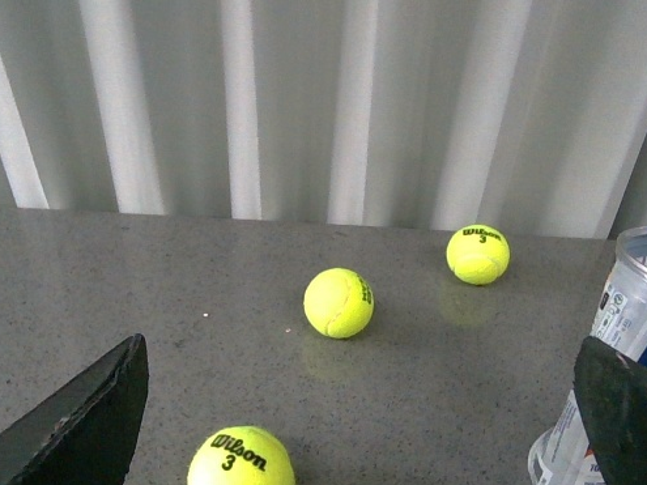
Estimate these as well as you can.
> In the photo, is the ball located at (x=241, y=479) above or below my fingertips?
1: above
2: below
2
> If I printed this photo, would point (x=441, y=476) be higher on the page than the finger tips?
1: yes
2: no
2
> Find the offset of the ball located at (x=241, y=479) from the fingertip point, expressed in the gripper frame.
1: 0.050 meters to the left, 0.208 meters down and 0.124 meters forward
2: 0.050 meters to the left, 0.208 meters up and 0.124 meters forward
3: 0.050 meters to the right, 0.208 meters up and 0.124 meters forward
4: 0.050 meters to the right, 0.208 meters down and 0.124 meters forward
1
